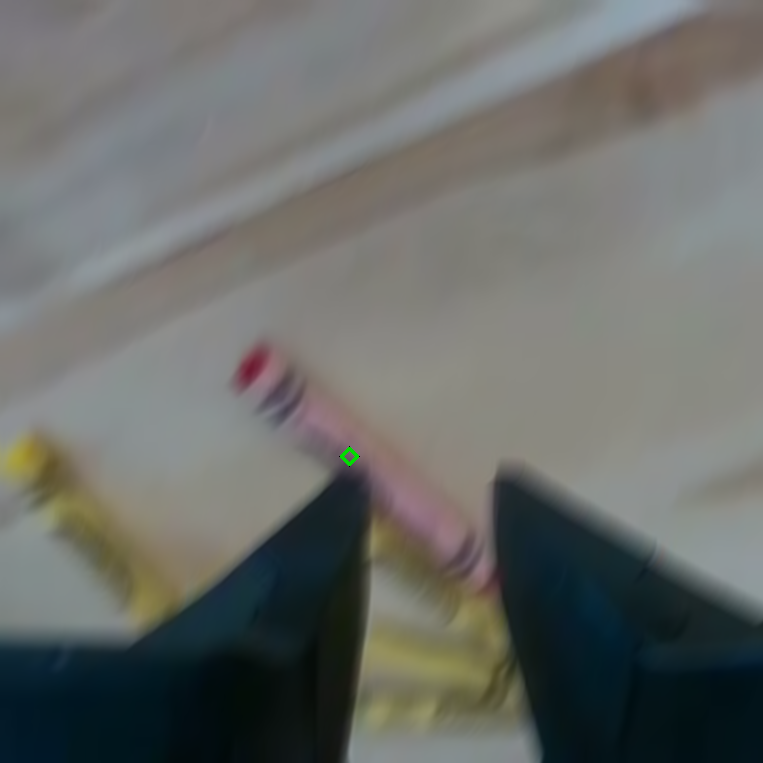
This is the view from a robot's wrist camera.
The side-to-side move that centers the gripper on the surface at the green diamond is 16mm left.
